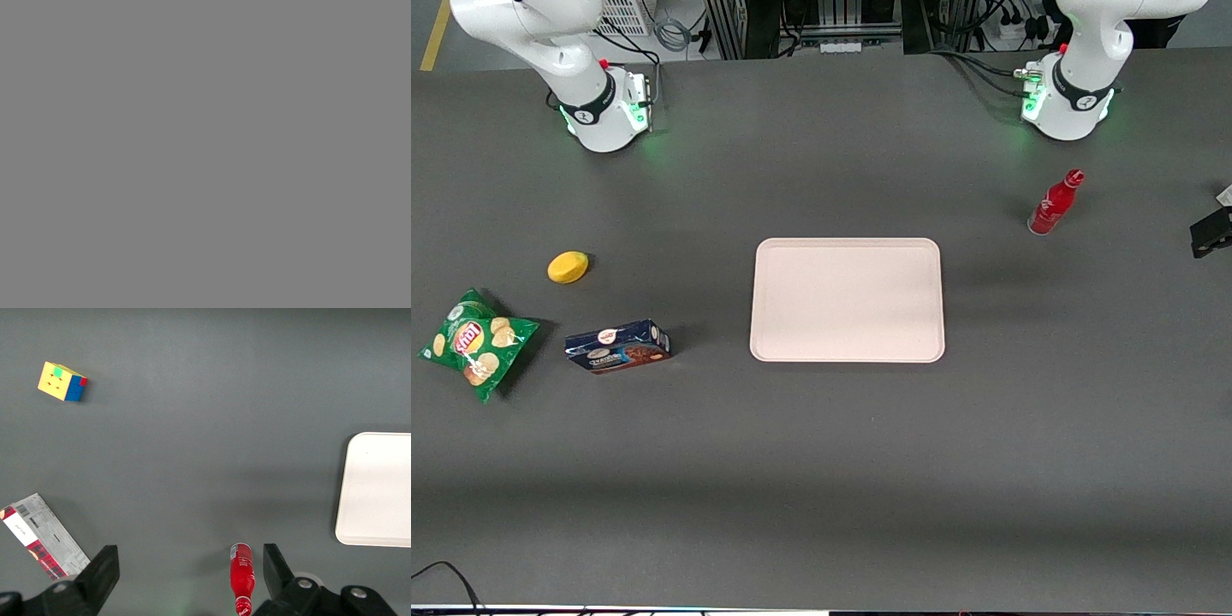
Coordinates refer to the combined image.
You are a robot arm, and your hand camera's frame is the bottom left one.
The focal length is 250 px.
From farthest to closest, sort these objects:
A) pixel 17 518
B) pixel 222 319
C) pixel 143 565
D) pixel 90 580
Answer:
1. pixel 143 565
2. pixel 17 518
3. pixel 222 319
4. pixel 90 580

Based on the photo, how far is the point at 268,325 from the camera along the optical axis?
1.617 ft

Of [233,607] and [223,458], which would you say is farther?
[233,607]

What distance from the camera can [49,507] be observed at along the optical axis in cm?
61.5

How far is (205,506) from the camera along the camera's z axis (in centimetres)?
59.2

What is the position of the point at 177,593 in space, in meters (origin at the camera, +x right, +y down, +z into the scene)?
(-0.077, 0.340, 0.655)

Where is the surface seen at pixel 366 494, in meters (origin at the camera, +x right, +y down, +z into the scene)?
(0.360, 0.066, 0.560)

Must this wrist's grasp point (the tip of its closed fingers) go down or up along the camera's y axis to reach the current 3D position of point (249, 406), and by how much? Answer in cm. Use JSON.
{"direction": "up", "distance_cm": 17.8}

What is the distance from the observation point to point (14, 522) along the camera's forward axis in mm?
536

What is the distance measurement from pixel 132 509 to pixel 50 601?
52.6 cm

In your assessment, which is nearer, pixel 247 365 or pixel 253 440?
pixel 247 365

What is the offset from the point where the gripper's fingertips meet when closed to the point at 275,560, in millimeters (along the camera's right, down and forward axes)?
(46, -5, -39)

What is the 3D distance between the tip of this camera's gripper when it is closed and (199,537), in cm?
46.6

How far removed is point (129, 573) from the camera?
25.55 inches

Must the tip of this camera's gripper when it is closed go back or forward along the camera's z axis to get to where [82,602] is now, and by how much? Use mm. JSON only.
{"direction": "back", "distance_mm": 74}

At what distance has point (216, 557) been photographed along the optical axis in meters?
0.623

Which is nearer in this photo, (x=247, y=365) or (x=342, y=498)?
(x=247, y=365)

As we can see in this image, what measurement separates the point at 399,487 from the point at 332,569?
0.248 metres

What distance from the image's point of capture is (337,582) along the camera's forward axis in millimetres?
621

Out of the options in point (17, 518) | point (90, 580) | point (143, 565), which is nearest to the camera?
point (90, 580)

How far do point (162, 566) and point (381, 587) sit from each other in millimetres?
552

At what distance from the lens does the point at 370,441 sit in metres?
0.532

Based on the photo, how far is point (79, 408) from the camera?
0.552 meters

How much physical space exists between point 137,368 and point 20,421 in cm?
30.4

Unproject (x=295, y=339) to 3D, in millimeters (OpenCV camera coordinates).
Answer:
(177, -253, 496)

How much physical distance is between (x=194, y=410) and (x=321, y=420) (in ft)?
0.896

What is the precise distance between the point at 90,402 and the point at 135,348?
0.512ft
